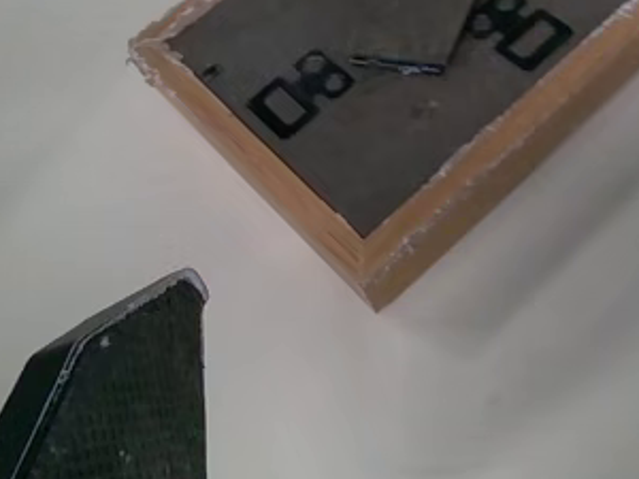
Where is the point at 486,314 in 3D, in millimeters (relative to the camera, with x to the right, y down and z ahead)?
(41, 18, 206)

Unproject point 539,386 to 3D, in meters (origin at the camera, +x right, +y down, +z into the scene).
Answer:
(0.051, 0.034, 0.196)

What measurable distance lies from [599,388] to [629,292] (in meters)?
0.024

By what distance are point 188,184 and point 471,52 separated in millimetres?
97

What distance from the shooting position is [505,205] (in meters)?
0.213

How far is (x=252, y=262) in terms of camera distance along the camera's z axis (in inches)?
9.61

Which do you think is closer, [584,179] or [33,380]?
[33,380]

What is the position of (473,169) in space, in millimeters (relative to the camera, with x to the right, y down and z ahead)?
(37, -17, 201)

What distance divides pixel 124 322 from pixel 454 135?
132 mm

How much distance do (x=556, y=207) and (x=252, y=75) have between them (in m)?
0.089

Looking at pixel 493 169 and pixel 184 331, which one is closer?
pixel 184 331

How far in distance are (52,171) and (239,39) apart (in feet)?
0.260

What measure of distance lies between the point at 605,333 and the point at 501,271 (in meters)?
0.029

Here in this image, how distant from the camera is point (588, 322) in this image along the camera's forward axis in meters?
0.196

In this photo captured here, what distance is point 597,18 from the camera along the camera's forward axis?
210mm

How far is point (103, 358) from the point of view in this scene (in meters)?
0.084

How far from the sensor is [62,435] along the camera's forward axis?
7.6 centimetres

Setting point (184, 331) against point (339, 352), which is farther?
point (339, 352)

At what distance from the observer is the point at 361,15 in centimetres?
22.6

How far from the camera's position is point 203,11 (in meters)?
0.242

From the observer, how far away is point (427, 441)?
200 millimetres
